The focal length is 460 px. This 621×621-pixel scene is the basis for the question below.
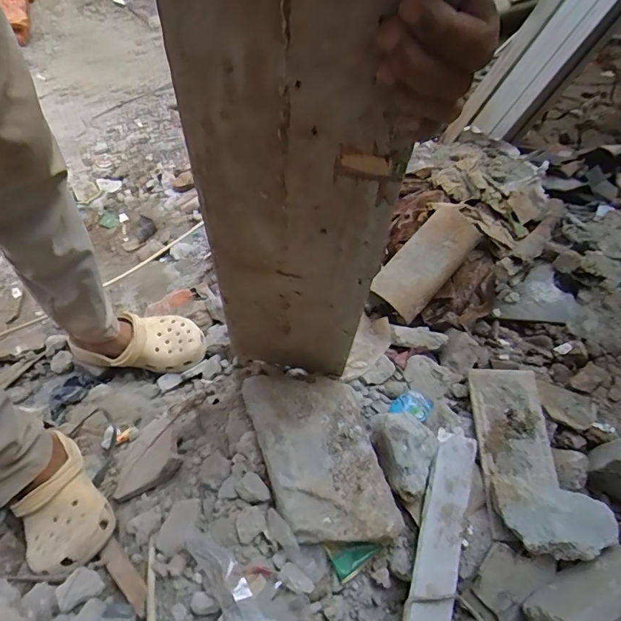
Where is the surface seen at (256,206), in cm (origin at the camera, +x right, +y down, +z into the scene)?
(-4.8, -9.1, 40.8)

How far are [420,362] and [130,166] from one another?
1.17m

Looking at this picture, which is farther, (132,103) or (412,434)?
(132,103)

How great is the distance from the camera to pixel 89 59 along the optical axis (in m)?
1.78

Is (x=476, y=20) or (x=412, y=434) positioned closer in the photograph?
(x=476, y=20)

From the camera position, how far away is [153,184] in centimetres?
141.5

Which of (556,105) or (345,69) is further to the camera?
(556,105)

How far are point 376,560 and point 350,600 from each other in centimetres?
5.7

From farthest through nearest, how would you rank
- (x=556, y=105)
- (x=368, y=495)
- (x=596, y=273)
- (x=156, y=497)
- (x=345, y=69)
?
(x=556, y=105)
(x=596, y=273)
(x=156, y=497)
(x=368, y=495)
(x=345, y=69)

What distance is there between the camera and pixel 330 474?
22.77 inches

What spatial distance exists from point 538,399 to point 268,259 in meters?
0.49

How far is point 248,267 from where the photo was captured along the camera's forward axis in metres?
0.49

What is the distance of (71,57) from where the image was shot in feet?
5.80

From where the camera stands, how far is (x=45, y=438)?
0.68 m

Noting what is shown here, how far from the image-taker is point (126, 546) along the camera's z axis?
0.61 metres

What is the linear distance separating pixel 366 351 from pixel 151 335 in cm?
41.8

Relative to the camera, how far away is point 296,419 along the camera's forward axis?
0.62 metres

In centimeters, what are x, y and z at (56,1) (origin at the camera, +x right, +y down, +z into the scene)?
(-99.4, -120.9, 181.5)

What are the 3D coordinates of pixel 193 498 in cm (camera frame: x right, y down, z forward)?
(-15.7, 25.3, 61.6)

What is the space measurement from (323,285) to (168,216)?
0.94 m

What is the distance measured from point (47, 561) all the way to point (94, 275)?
41.1 cm

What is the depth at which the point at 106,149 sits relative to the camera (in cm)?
151.2

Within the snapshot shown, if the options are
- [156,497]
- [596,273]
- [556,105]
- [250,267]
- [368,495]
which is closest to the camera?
[250,267]
